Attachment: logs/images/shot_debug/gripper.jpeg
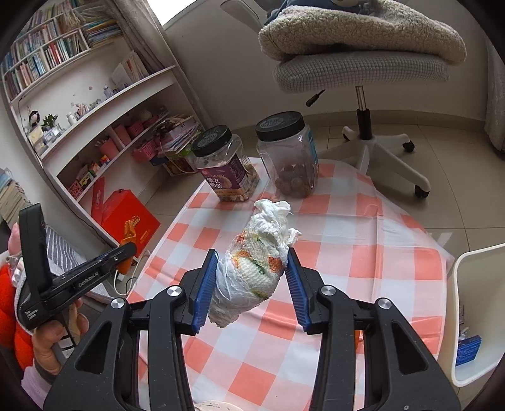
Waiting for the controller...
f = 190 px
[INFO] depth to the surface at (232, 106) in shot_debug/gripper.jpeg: 120.4 centimetres.
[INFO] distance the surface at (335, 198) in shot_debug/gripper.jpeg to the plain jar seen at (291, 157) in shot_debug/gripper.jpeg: 11.9 centimetres.
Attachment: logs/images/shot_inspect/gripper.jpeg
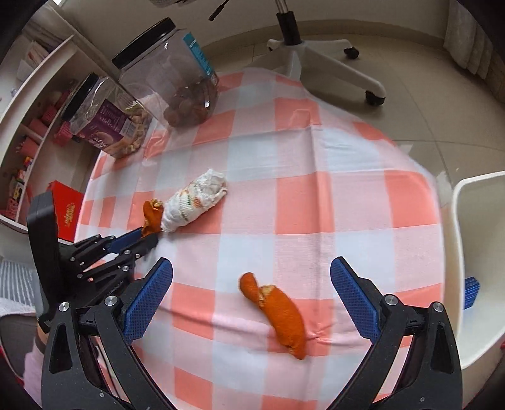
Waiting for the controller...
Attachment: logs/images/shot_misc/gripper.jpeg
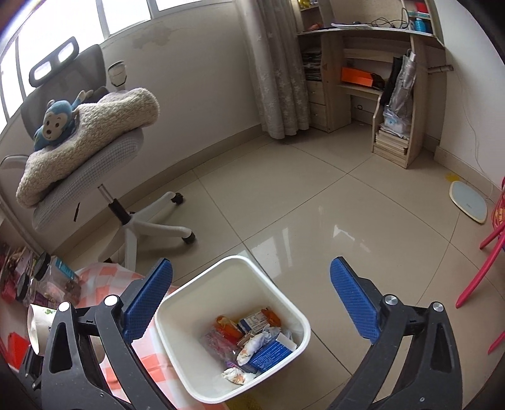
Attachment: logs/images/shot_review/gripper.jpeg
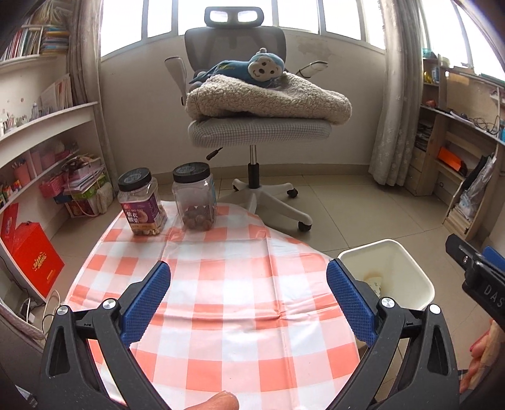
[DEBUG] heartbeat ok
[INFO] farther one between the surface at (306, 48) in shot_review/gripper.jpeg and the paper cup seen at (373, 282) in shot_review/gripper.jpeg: The surface at (306, 48) in shot_review/gripper.jpeg.
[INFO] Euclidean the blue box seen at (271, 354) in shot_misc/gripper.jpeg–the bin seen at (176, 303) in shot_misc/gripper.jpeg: 22.6 centimetres.
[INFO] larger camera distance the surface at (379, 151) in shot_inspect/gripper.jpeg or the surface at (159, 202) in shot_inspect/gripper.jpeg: The surface at (159, 202) in shot_inspect/gripper.jpeg.
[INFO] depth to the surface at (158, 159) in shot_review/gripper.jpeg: 125.0 centimetres.
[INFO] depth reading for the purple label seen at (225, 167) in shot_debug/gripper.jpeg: 39.2 centimetres.
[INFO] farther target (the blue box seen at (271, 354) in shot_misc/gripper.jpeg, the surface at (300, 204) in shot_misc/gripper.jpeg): The surface at (300, 204) in shot_misc/gripper.jpeg.
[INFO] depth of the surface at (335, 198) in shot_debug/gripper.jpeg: 36.0 centimetres.
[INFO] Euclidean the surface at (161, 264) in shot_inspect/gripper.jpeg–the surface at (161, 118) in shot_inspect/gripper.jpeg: 24.9 centimetres.
